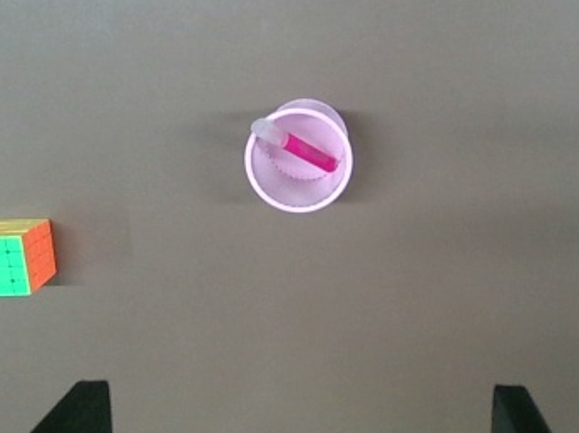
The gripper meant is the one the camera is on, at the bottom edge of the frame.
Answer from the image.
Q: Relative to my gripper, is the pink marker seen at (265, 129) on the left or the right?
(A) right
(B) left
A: (B)
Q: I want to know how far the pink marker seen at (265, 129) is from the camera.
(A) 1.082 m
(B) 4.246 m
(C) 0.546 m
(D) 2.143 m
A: (C)
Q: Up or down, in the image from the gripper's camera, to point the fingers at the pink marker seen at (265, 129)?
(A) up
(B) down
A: (A)
